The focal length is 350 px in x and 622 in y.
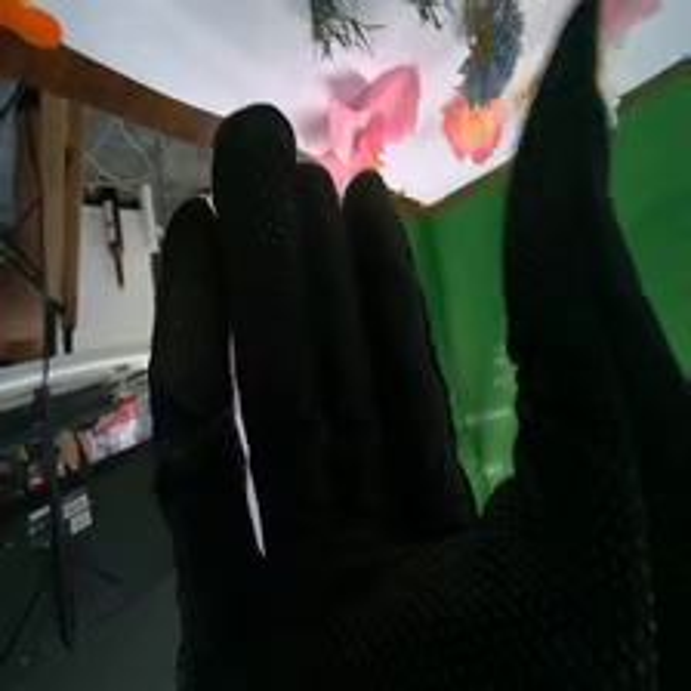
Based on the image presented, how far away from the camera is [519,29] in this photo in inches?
7.28

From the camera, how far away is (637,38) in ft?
0.888

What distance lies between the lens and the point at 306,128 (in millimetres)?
218

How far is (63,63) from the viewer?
134 mm

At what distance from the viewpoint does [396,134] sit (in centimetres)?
22.1

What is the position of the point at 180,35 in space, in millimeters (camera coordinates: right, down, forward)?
(-70, -72, 143)

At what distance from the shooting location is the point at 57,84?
139mm

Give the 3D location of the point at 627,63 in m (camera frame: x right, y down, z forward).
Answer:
(0.243, -0.137, 0.301)

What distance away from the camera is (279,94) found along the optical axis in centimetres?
18.9

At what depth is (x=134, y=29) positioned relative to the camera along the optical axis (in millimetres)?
135

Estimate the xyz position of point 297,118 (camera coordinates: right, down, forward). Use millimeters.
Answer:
(-31, -76, 210)

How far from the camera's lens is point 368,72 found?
196 millimetres
